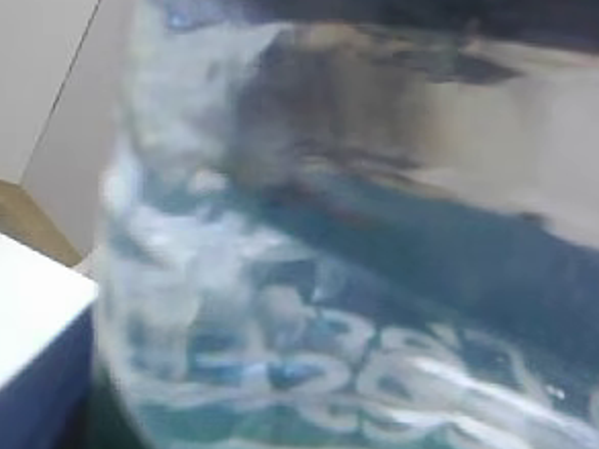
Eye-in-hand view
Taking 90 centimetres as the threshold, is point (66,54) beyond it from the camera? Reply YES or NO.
YES
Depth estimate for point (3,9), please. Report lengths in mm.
1879 millimetres
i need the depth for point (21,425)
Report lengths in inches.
3.6 inches
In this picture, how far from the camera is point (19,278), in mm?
793 millimetres
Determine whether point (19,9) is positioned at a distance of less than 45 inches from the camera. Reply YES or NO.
NO
